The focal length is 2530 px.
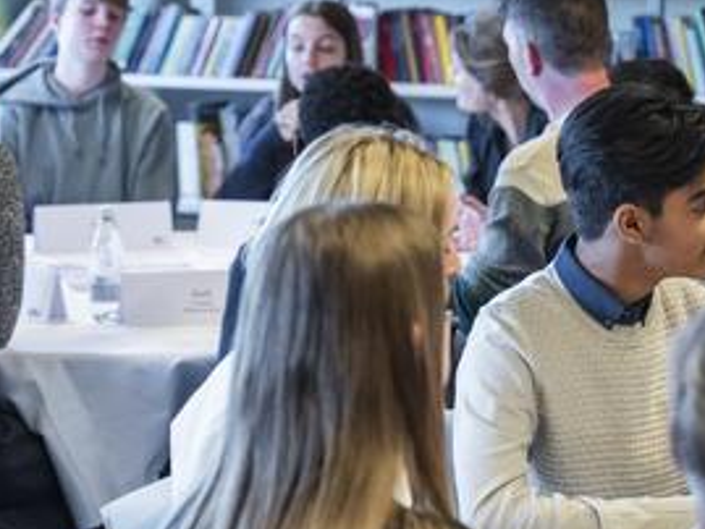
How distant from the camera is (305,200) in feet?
11.1

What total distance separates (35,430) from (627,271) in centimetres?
191

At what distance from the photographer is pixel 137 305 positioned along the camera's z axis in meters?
5.29

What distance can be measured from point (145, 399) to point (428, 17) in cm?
333

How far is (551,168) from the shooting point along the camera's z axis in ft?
14.8

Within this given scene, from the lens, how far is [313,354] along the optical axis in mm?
2379

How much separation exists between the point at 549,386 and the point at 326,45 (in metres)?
3.16

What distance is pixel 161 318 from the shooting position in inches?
209

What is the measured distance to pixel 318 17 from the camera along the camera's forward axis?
6.46 metres

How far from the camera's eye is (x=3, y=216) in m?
4.84

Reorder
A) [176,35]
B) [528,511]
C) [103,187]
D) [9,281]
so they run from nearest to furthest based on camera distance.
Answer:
[528,511] → [9,281] → [103,187] → [176,35]

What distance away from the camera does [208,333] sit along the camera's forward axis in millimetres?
5251

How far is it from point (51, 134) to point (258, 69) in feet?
6.49

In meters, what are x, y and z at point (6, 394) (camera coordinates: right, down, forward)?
(-0.68, 0.25, 5.04)

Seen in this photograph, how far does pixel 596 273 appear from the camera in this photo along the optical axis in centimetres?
345

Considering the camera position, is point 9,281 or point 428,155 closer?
point 428,155

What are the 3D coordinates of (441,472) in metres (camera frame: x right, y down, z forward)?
(0.09, 0.20, 2.47)

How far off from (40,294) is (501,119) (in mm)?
1166

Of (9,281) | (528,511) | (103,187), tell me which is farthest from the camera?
(103,187)

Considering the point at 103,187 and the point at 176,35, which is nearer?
the point at 103,187

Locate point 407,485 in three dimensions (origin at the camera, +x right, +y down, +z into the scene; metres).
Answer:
(0.06, 0.23, 2.65)

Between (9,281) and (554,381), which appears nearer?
(554,381)

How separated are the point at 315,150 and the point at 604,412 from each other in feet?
1.74
